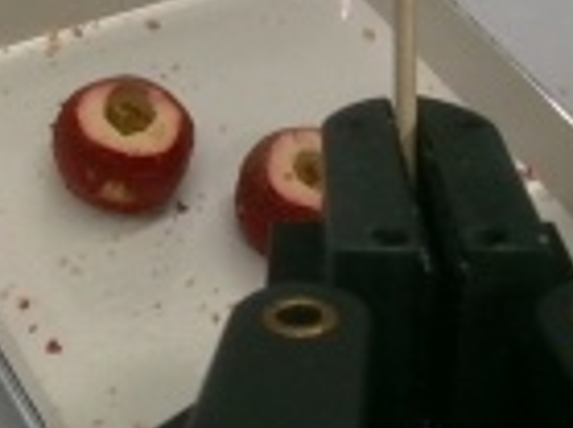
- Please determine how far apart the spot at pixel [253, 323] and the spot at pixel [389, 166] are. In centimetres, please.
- 2.7 cm
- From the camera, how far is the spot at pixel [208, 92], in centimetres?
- 22.0 cm
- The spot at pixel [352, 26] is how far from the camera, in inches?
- 9.8 in
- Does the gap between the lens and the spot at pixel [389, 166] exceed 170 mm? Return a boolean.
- false
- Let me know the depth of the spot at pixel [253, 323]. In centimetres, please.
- 7.0 cm
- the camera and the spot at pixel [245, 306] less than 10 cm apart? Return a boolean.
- true
